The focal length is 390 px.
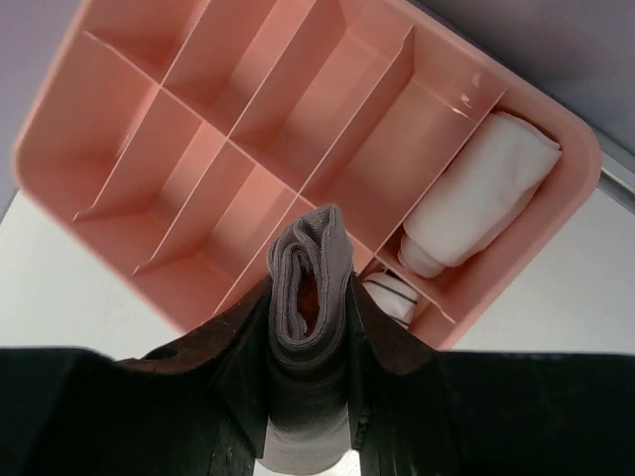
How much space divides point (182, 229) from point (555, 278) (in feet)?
0.884

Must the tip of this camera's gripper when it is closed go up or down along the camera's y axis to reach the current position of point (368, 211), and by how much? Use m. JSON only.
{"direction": "up", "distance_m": 0.036}

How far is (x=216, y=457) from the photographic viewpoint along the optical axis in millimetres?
71

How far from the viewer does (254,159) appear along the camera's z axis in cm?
24.2

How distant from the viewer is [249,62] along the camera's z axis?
11.94 inches

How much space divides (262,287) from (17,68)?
0.319 m

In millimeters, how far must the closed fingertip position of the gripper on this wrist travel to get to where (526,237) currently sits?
129

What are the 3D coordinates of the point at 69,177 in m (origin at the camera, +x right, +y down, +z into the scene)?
(-0.191, -0.044, 0.289)

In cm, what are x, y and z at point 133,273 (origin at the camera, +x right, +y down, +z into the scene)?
(-13.0, 2.5, 26.2)

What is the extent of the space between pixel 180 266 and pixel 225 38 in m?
0.171

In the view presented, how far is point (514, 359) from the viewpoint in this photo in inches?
1.32

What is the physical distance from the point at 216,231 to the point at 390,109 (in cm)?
16.7

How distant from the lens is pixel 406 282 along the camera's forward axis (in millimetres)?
263

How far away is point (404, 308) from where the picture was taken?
0.851 feet

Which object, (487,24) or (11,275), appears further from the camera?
(11,275)

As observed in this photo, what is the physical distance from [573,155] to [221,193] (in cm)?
22.9

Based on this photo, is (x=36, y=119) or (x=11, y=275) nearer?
(x=36, y=119)

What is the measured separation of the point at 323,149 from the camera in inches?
11.66

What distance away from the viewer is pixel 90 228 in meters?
0.273

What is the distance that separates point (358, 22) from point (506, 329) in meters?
0.238

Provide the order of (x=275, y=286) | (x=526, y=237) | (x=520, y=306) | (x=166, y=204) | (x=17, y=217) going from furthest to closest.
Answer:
(x=17, y=217)
(x=166, y=204)
(x=520, y=306)
(x=526, y=237)
(x=275, y=286)

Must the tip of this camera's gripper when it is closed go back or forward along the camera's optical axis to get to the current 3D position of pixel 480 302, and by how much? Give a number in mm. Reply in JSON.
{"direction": "forward", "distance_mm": 57}

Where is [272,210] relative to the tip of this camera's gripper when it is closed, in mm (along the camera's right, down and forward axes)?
(-37, -39, 162)

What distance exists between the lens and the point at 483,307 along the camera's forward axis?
0.206 m

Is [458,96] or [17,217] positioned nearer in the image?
[458,96]

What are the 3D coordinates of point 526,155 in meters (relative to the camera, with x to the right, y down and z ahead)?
(0.109, -0.044, 0.211)

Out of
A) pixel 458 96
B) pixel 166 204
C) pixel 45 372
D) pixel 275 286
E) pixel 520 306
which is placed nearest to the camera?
pixel 45 372
